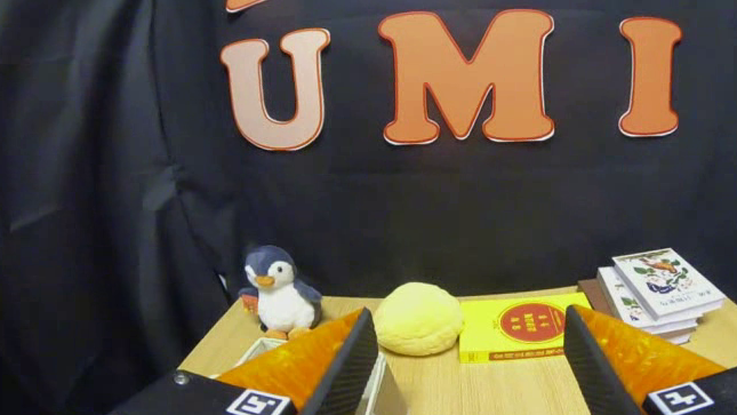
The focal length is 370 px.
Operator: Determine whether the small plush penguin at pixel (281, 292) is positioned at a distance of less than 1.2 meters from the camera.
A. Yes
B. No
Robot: A
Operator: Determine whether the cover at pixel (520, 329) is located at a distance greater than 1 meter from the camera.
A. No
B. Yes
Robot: A
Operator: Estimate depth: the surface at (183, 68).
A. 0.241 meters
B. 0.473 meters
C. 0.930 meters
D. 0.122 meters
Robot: C
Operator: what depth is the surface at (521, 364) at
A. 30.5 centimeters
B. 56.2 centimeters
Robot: B
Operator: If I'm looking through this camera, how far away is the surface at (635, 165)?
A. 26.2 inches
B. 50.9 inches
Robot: A
